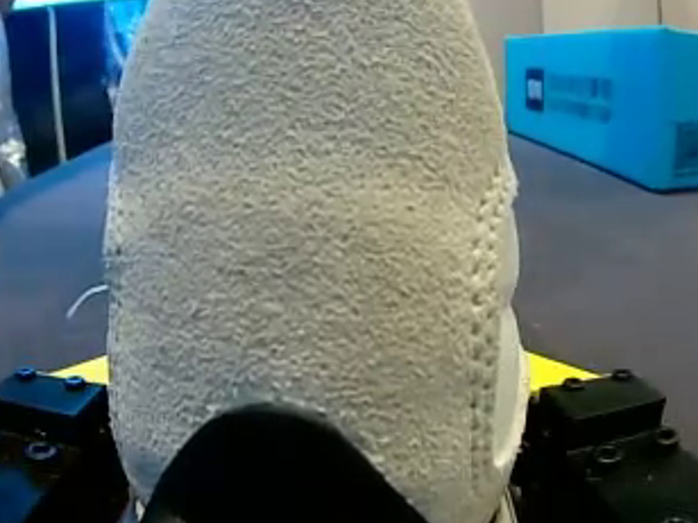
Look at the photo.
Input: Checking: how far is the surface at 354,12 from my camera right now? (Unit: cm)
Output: 5.9 cm
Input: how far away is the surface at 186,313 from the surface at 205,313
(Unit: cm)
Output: 0.3 cm
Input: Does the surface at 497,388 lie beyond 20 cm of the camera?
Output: No
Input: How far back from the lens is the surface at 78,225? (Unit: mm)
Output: 328 mm
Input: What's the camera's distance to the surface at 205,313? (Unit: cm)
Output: 6.2 cm
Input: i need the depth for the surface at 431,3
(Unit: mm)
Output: 62 mm
